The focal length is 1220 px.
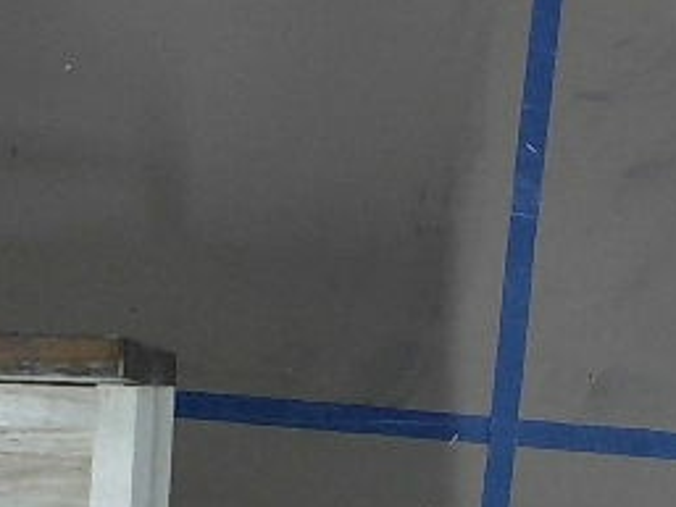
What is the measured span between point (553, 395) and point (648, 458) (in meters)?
0.041

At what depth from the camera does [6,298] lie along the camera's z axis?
1.405ft

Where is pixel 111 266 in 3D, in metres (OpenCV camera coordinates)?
(-0.077, 0.005, 0.427)

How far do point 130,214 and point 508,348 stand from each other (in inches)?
5.47

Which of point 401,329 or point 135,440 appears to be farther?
point 401,329

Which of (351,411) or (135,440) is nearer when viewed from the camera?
(135,440)

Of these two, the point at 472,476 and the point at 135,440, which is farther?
the point at 472,476

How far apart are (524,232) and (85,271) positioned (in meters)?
0.152

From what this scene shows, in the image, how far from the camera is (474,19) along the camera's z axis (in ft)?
1.388

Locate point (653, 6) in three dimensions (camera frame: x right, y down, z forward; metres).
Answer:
(0.109, -0.085, 0.422)

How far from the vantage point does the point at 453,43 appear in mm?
423

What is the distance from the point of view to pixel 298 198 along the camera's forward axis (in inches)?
16.76

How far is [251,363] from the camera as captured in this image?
42.8 centimetres

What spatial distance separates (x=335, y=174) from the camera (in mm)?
425

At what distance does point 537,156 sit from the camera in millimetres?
424

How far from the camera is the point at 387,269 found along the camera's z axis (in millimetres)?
426

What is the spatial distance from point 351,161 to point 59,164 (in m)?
0.099

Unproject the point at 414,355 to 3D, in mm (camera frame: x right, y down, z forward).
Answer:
(27, 36, 427)

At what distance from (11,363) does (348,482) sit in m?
0.193

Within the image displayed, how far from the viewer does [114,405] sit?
0.276 metres

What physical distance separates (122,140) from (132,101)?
1.4 centimetres
